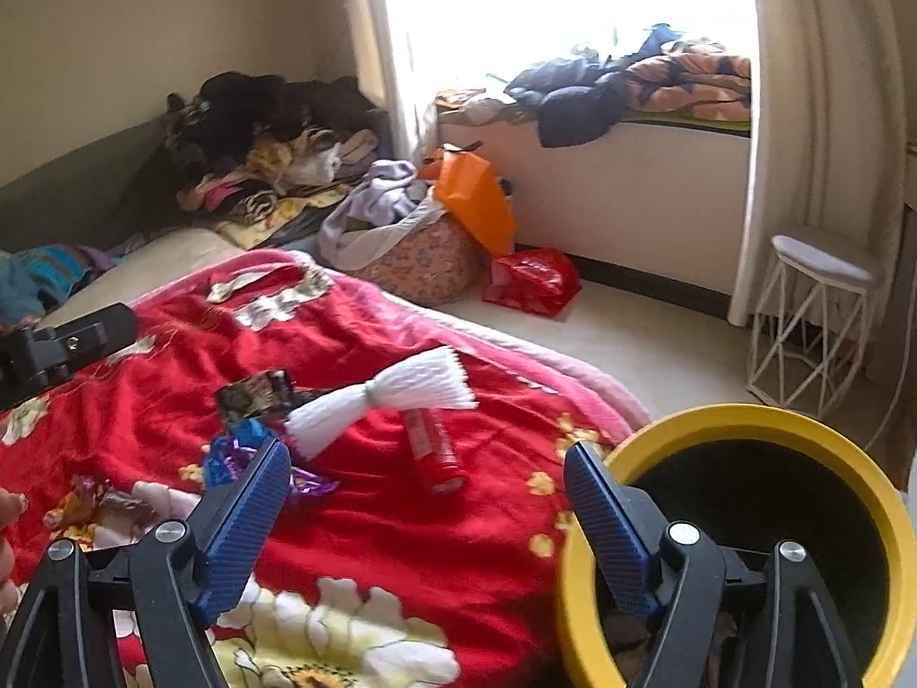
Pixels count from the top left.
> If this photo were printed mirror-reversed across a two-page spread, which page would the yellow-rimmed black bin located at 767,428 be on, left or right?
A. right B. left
B
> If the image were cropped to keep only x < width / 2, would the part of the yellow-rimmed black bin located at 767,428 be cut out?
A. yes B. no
A
